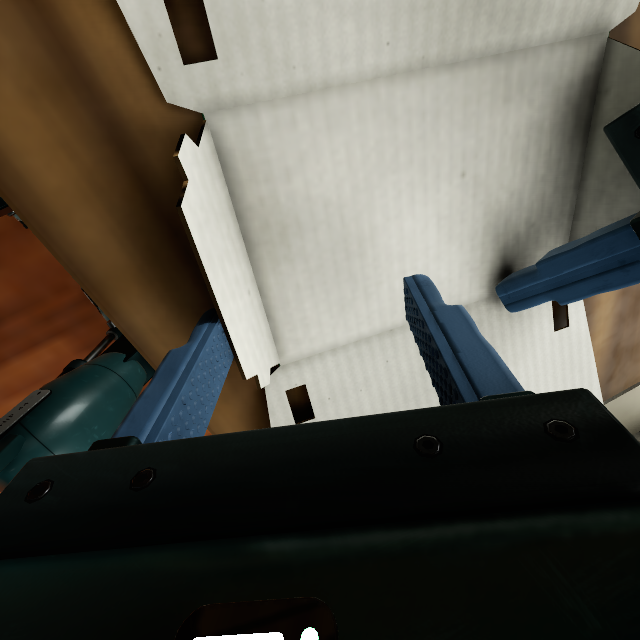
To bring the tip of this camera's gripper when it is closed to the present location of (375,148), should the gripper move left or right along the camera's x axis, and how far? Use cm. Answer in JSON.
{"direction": "right", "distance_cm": 2.8}

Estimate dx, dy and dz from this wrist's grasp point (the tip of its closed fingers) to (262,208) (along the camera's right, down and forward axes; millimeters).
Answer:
(-25, -48, 8)

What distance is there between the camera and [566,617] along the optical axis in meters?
0.036

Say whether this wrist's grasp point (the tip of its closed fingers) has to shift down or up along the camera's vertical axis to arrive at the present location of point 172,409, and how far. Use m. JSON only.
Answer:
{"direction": "down", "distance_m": 0.029}

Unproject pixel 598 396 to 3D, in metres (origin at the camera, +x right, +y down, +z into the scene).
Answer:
(0.214, 0.059, 0.266)

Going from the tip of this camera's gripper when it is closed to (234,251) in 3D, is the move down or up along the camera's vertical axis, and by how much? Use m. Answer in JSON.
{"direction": "up", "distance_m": 0.027}

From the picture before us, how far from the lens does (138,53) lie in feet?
0.415

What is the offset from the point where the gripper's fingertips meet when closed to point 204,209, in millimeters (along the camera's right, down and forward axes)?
(-42, -38, -21)

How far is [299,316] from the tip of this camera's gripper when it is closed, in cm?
4.1

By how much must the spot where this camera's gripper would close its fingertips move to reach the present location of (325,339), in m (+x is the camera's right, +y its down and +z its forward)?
(0.005, 0.015, 0.052)

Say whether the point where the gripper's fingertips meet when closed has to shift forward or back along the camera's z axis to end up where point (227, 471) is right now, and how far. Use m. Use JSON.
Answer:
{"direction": "back", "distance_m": 0.092}

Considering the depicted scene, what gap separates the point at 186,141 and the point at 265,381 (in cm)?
11.1

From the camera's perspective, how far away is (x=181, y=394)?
10.5 cm

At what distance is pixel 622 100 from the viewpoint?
0.176 metres

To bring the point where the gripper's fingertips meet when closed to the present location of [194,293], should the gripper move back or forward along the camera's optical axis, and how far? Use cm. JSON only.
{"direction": "forward", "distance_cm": 1.9}

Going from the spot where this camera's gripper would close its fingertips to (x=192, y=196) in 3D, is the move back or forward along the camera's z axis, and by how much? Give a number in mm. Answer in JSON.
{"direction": "back", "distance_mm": 28}

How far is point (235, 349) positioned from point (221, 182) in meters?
0.071

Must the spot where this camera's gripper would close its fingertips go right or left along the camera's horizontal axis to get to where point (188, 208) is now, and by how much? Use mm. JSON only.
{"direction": "left", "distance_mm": 44}

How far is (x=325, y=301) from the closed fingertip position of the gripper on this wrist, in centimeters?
4.1

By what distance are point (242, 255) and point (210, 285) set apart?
3.5cm
